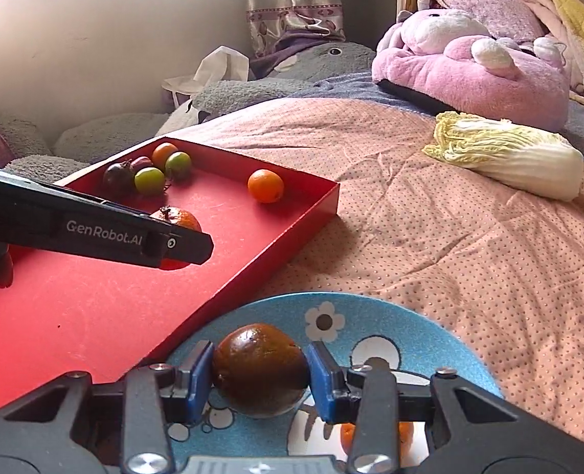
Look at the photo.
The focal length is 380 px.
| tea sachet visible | nope |
| estimated depth of the dark brown fruit at [260, 370] | 11.9 cm |
| measured depth of the surface at [8, 224] | 10.1 cm |
| depth reading for the surface at [315, 286] | 27.9 cm |
